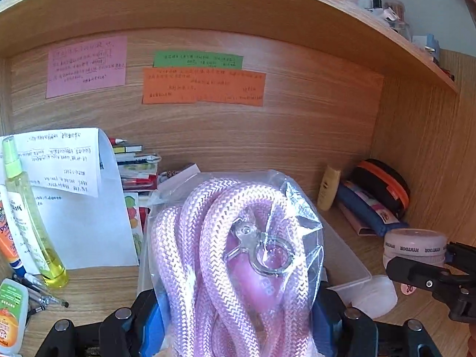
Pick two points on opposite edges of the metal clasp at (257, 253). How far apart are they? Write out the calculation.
Physical span ≈ 1.5 cm
Opposite edges: (252, 267), (266, 233)
Span in pixels = √((266 - 252)² + (267 - 233)²) = 37 px
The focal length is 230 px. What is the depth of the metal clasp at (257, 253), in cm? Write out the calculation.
Distance from the camera = focal length × physical span / span in pixels = 230 × 1.5 / 37 = 9.3 cm
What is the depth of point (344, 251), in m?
0.27
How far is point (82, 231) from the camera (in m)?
0.25
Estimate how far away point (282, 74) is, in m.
0.35
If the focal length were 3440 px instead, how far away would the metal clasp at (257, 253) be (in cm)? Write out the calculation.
Distance from the camera = focal length × physical span / span in pixels = 3440 × 1.5 / 37 = 139.5 cm
